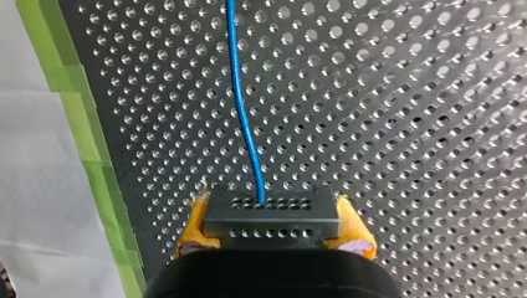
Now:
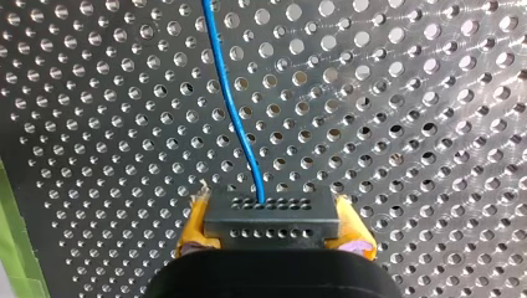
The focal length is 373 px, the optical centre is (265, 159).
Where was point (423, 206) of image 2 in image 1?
[437, 199]
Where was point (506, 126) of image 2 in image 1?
[502, 141]
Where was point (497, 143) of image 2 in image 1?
[495, 153]
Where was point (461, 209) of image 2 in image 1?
[467, 201]
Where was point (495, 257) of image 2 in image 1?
[494, 238]
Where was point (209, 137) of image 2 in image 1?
[271, 146]
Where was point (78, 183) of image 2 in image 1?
[170, 178]
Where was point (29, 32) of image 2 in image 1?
[137, 69]
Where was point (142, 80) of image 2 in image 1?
[222, 104]
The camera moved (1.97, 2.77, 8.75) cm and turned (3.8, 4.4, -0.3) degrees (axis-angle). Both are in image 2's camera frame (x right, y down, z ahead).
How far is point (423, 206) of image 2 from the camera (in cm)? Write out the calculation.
In image 1: (437, 199)
Lens distortion: small
Without the rotation = (437, 199) rotated by (-3.8, -4.4, 0.3) degrees = (405, 223)
Parallax in x = 405 − 423 = -18 px
Pixels from centre = 405 − 265 = 140 px
Depth = (focal length × move right − pixels from centre × move ahead) ÷ parallax = (373 × 1.97 − 140 × 8.75) ÷ (-18) = (734.81 − 1225) ÷ (-18) = -490.19 ÷ (-18) = 27.2 cm
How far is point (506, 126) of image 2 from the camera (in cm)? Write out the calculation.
In image 1: (502, 141)
Lens distortion: small
Without the rotation = (502, 141) rotated by (-3.8, -4.4, 0.3) degrees = (463, 167)
Parallax in x = 463 − 506 = -43 px
Pixels from centre = 463 − 265 = 198 px
Depth = (focal length × move right − pixels from centre × move ahead) ÷ parallax = (373 × 1.97 − 198 × 8.75) ÷ (-43) = (734.81 − 1732.5) ÷ (-43) = -997.69 ÷ (-43) = 23.2 cm
